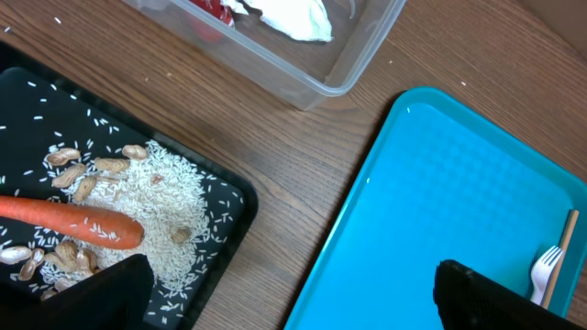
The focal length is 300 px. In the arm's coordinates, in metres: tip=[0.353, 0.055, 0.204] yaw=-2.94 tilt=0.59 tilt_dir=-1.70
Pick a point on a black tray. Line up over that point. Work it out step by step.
Black tray: at (27, 137)
Spot straight below the gripper: (249, 218)
Offset right in the image ≈ -0.200 m
Offset up in the image ≈ 0.072 m
Image right, in the arm's axes = (cos(yaw), sin(yaw)) = (cos(-2.94), sin(-2.94)) = (-0.980, -0.200)
Image up, in the arm's axes = (-sin(yaw), cos(yaw)) = (0.200, -0.980)
Move = offset right × image right + offset up × image up = -0.200 × (-0.980, -0.200) + 0.072 × (0.200, -0.980) = (0.210, -0.031) m
Target = tip + move = (0.353, 0.055) + (0.210, -0.031) = (0.563, 0.024) m
Distance to move = √(0.210² + (-0.031)²) = 0.212 m
Lined up to begin with (within 0.02 m)? 0.212 ≥ 0.02, so no
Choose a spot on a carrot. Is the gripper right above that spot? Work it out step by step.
Carrot: at (61, 218)
Spot straight below the gripper: (249, 218)
Offset right in the image ≈ -0.159 m
Offset up in the image ≈ 0.001 m
Image right, in the arm's axes = (cos(yaw), sin(yaw)) = (cos(-2.94), sin(-2.94)) = (-0.980, -0.200)
Image up, in the arm's axes = (-sin(yaw), cos(yaw)) = (0.200, -0.980)
Move = offset right × image right + offset up × image up = -0.159 × (-0.980, -0.200) + 0.001 × (0.200, -0.980) = (0.156, 0.031) m
Target = tip + move = (0.353, 0.055) + (0.156, 0.031) = (0.509, 0.086) m
Distance to move = √(0.156² + 0.031²) = 0.159 m
Lined up (within 0.02 m)? 0.159 ≥ 0.02, so no
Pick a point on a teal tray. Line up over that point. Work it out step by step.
Teal tray: at (461, 197)
Spot straight below the gripper: (249, 218)
Offset right in the image ≈ 0.250 m
Offset up in the image ≈ 0.023 m
Image right, in the arm's axes = (cos(yaw), sin(yaw)) = (cos(-2.94), sin(-2.94)) = (-0.980, -0.200)
Image up, in the arm's axes = (-sin(yaw), cos(yaw)) = (0.200, -0.980)
Move = offset right × image right + offset up × image up = 0.250 × (-0.980, -0.200) + 0.023 × (0.200, -0.980) = (-0.240, -0.073) m
Target = tip + move = (0.353, 0.055) + (-0.240, -0.073) = (0.113, -0.018) m
Distance to move = √((-0.240)² + (-0.073)²) = 0.251 m
Lined up to begin with (within 0.02 m)? 0.251 ≥ 0.02, so no
